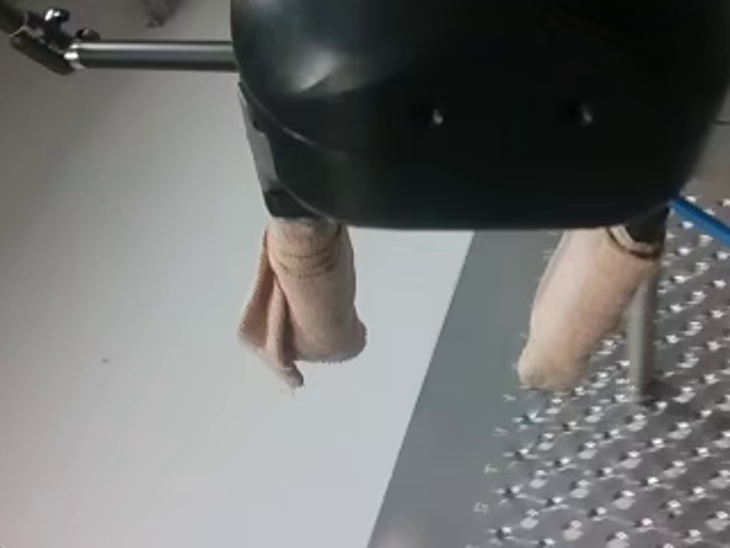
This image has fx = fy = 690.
Question: Identify whichever of point <115, 97> and point <39, 284> lies farther from the camera. Reply in plain English.
Answer: It would be point <115, 97>.

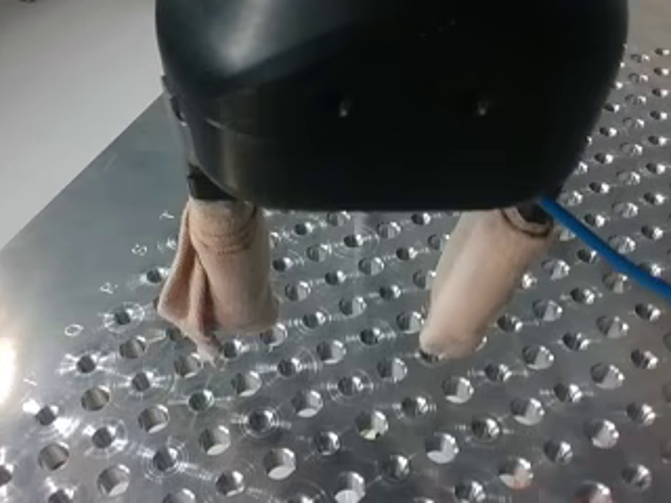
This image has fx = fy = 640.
Question: Identify whichever of point <590, 474> and point <336, 346> lies farther from the camera. Reply in plain English.
Answer: It would be point <336, 346>.

